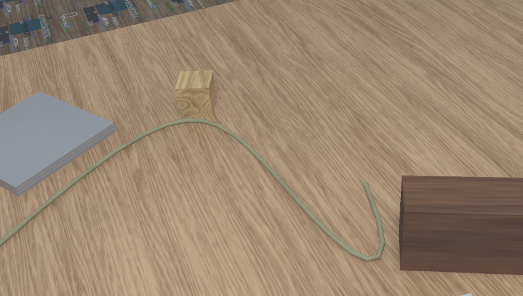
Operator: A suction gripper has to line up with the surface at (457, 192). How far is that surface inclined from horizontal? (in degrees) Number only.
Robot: 0
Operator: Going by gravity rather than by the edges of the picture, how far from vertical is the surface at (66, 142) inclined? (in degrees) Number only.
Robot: 90
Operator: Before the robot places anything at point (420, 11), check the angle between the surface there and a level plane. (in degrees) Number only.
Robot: 0
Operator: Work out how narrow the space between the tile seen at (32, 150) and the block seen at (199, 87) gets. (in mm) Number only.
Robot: 57
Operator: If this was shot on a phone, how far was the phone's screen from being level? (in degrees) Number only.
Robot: 54
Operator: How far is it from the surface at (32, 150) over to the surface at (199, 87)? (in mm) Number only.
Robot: 149
